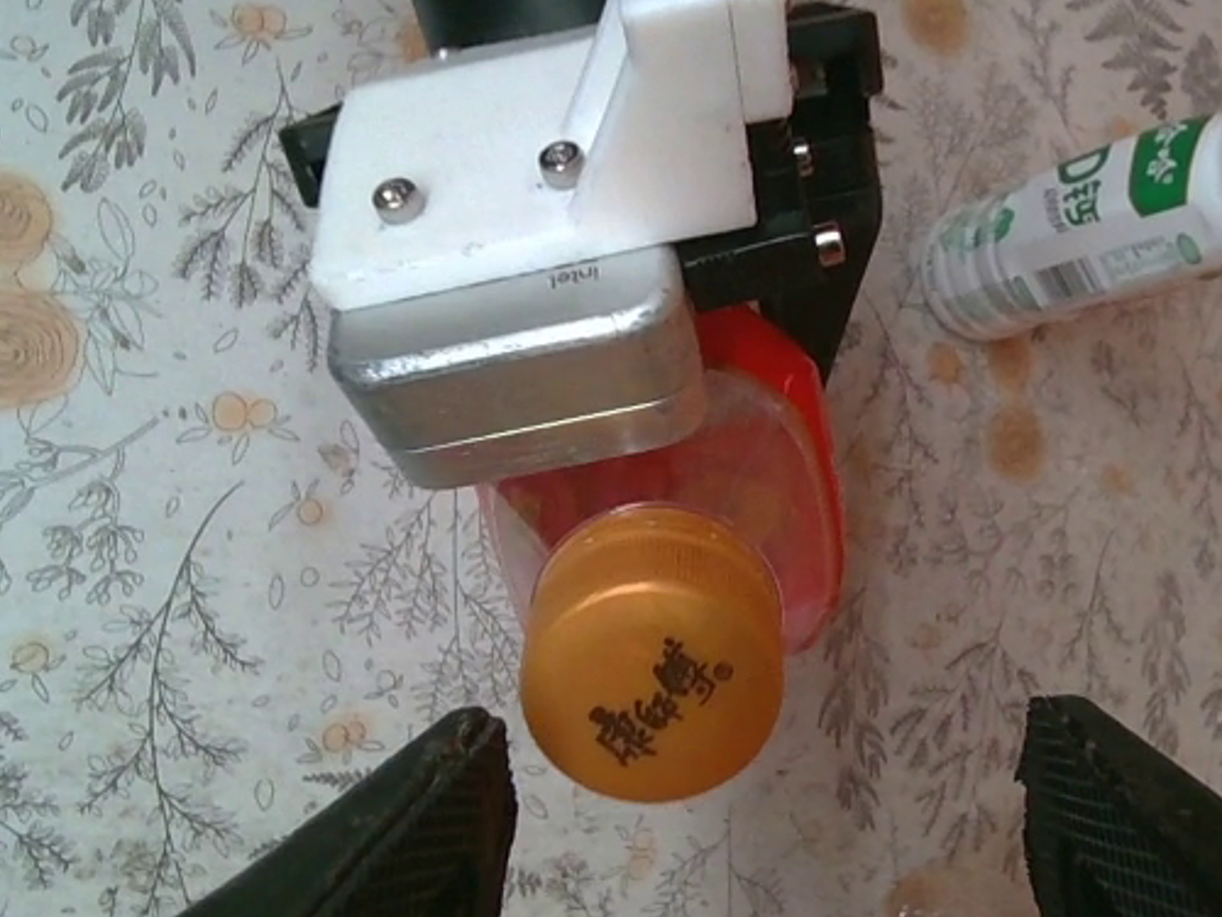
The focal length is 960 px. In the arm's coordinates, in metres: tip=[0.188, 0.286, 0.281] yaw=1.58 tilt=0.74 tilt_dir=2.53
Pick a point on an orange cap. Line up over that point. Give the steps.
Orange cap: pixel (651, 683)
Going straight down, the gripper lands at: (721, 727)
Gap right in the image ≈ -0.008 m
Gap up in the image ≈ 0.005 m
Image right, in the arm's axes = (cos(yaw), sin(yaw)) = (cos(1.58), sin(1.58)) = (-0.009, 1.000)
Image up, in the arm's axes = (-sin(yaw), cos(yaw)) = (-1.000, -0.009)
Move = gap right × image right + gap up × image up = -0.008 × (-0.009, 1.000) + 0.005 × (-1.000, -0.009) = (-0.005, -0.008) m
Target = tip + move = (0.188, 0.286) + (-0.005, -0.008) = (0.183, 0.278) m
Length of the move = √((-0.005)² + (-0.008)²) = 0.009 m
Lined up before the move (within 0.02 m)? 0.009 < 0.02, so yes
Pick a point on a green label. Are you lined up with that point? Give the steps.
Green label: pixel (1162, 169)
Going straight down, the gripper lands at: (721, 727)
Gap right in the image ≈ 0.227 m
Gap up in the image ≈ 0.143 m
Image right, in the arm's axes = (cos(yaw), sin(yaw)) = (cos(1.58), sin(1.58)) = (-0.009, 1.000)
Image up, in the arm's axes = (-sin(yaw), cos(yaw)) = (-1.000, -0.009)
Move = gap right × image right + gap up × image up = 0.227 × (-0.009, 1.000) + 0.143 × (-1.000, -0.009) = (-0.145, 0.226) m
Target = tip + move = (0.188, 0.286) + (-0.145, 0.226) = (0.043, 0.512) m
Length of the move = √((-0.145)² + 0.226²) = 0.269 m
Lined up (within 0.02 m)? 0.269 ≥ 0.02, so no
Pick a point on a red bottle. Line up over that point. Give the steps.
Red bottle: pixel (783, 475)
Going straight down, the gripper lands at: (721, 727)
Gap right in the image ≈ 0.023 m
Gap up in the image ≈ 0.030 m
Image right, in the arm's axes = (cos(yaw), sin(yaw)) = (cos(1.58), sin(1.58)) = (-0.009, 1.000)
Image up, in the arm's axes = (-sin(yaw), cos(yaw)) = (-1.000, -0.009)
Move = gap right × image right + gap up × image up = 0.023 × (-0.009, 1.000) + 0.030 × (-1.000, -0.009) = (-0.030, 0.023) m
Target = tip + move = (0.188, 0.286) + (-0.030, 0.023) = (0.158, 0.309) m
Length of the move = √((-0.030)² + 0.023²) = 0.038 m
Lined up before the move (within 0.02 m)? 0.038 ≥ 0.02, so no
